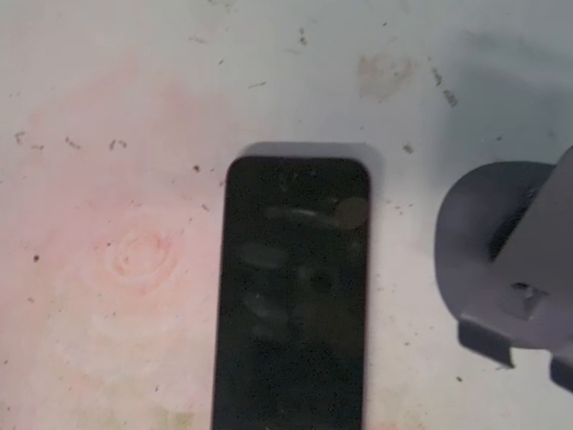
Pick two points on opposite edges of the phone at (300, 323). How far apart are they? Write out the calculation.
Actual span ≈ 6.9 cm
Endpoints: (217, 319), (365, 327)
Span in pixels = √((365 - 217)² + (327 - 319)²) = 148 px
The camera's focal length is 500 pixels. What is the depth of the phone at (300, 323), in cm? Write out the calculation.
Distance = focal length · actual span / span in pixels = 500 · 6.9 / 148 = 23.3 cm
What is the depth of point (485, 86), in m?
0.250
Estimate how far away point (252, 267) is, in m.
0.239
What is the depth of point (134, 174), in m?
0.261
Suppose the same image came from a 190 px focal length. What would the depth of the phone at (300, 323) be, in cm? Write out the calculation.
Distance = focal length · actual span / span in pixels = 190 · 6.9 / 148 = 8.9 cm
